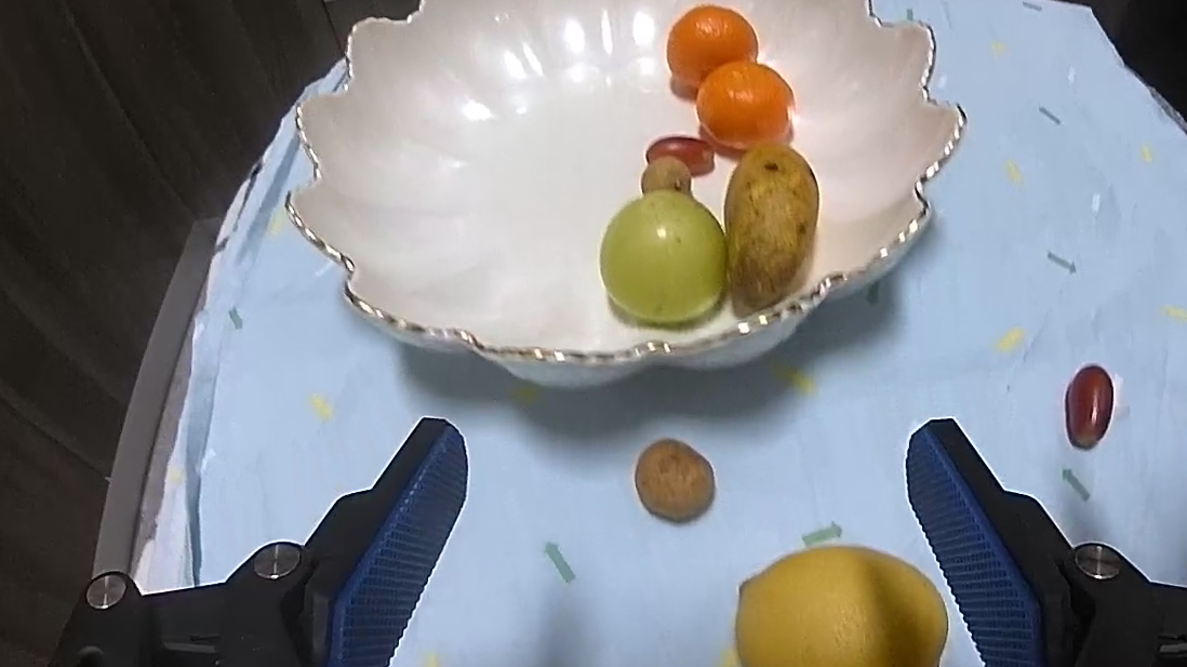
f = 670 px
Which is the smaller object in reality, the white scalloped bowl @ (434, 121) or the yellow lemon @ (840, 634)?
yellow lemon

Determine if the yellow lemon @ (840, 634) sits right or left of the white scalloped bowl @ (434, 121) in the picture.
right

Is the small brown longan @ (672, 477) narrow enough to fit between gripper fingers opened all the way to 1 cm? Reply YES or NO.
NO

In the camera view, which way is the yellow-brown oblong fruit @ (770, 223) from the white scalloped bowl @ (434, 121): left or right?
right

